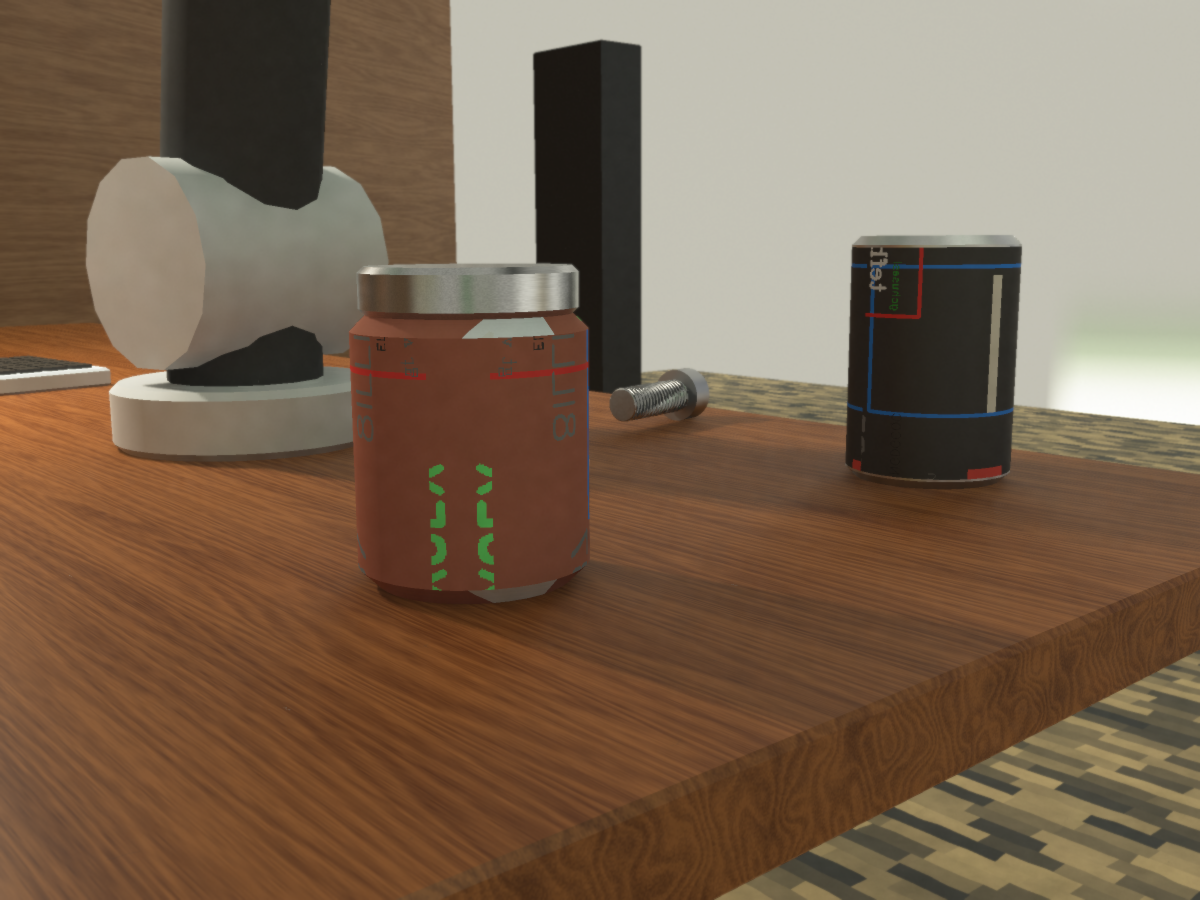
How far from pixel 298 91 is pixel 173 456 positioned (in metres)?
0.20

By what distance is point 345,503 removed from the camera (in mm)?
510

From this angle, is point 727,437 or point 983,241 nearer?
point 983,241

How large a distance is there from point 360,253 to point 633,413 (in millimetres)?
175

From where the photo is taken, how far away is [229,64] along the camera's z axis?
0.59 m

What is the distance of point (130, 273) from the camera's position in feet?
2.03

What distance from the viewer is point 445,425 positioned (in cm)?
35.2

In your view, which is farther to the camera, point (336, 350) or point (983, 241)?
point (336, 350)

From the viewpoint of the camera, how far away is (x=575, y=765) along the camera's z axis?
0.25 metres

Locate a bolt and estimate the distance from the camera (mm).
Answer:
(663, 397), 710 mm

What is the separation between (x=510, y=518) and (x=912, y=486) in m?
0.24

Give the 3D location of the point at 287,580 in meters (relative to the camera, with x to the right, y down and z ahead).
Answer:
(-0.102, 0.043, 0.394)

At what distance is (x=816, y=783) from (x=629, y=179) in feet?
9.54

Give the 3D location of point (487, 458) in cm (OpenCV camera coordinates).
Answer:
(-3.3, 0.2, 35.4)

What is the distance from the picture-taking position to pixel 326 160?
4.58 metres

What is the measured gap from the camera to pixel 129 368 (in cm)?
106.3

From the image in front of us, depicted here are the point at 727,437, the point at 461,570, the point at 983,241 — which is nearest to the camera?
the point at 461,570

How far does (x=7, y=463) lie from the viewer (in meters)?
0.61
